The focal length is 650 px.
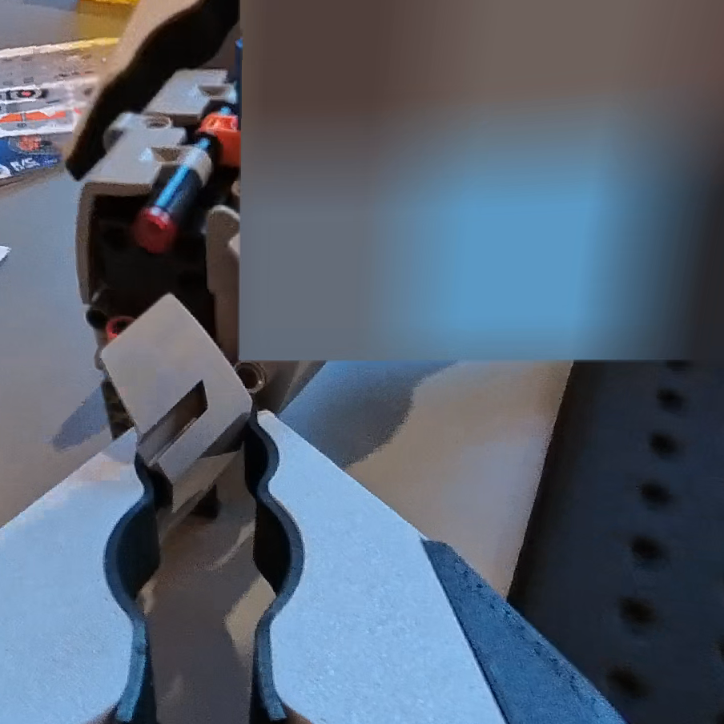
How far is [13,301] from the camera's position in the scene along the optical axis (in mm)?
269

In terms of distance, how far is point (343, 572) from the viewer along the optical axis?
0.287ft

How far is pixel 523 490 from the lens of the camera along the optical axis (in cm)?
23.3

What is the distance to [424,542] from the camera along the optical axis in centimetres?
9.6

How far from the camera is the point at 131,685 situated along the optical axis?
6.4 centimetres

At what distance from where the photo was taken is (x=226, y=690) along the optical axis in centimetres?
16.2

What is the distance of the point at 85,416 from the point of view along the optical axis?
22.8 centimetres
